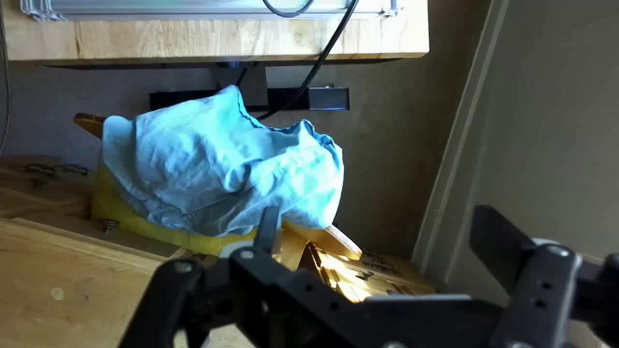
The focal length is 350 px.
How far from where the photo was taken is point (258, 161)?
50.2 cm

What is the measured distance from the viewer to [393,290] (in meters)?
0.83

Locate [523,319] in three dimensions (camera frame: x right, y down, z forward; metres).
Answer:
(0.047, 0.032, 0.078)

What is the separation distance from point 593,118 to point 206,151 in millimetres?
737

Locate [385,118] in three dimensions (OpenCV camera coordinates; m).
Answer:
(0.259, -0.202, 1.248)

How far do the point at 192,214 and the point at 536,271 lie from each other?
509mm

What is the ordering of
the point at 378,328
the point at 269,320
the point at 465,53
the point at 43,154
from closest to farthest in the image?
1. the point at 378,328
2. the point at 269,320
3. the point at 43,154
4. the point at 465,53

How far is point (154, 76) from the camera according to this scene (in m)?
1.08

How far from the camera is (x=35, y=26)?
0.52 meters

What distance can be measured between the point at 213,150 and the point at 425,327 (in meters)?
0.45

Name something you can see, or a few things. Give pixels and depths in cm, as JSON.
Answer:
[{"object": "blue cloth", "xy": [227, 164], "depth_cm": 49.8}]

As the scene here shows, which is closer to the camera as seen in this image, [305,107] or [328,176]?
[328,176]

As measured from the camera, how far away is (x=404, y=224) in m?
1.28

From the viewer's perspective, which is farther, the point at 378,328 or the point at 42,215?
the point at 42,215

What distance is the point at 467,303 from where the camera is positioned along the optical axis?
0.10 m

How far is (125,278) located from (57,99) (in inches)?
33.72

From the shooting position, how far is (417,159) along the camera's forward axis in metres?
1.27

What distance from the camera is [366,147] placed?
1253 mm
